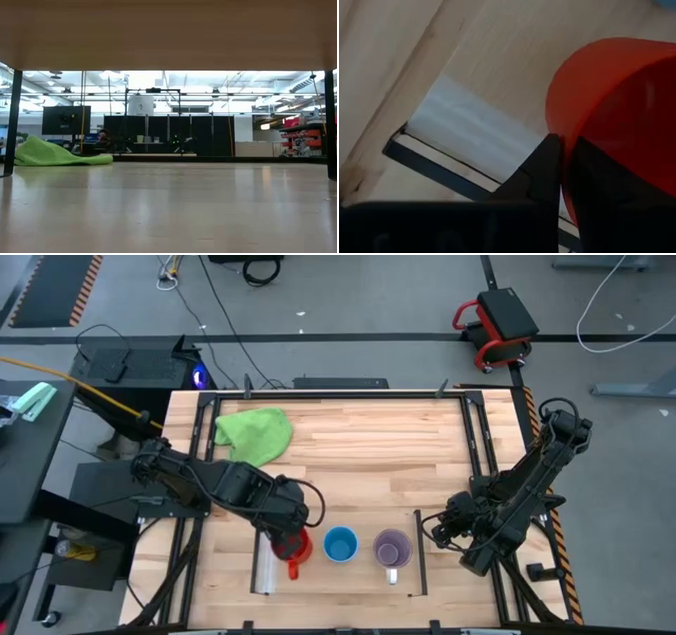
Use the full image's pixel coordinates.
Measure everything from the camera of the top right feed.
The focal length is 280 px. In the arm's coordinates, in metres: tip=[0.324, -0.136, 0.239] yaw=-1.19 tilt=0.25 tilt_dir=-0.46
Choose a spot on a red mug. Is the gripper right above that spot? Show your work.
Red mug: at (675, 124)
Going straight down, the gripper lands at: (527, 102)
Offset right in the picture ≈ 0.069 m
Offset up in the picture ≈ -0.001 m
Picture right, in the arm's axes = (cos(yaw), sin(yaw)) = (cos(-1.19), sin(-1.19)) = (0.372, -0.928)
Picture up, in the arm's axes = (-sin(yaw), cos(yaw)) = (0.928, 0.372)
Move = offset right · picture right + offset up · picture up = 0.069 · (0.372, -0.928) + (-0.001) · (0.928, 0.372) = (0.025, -0.064) m
Goal = tip + move = (0.324, -0.136) + (0.025, -0.064) = (0.349, -0.200) m
Distance to move = √(0.025² + (-0.064)²) = 0.069 m
Lined up (within 0.02 m)? 0.069 ≥ 0.02, so no
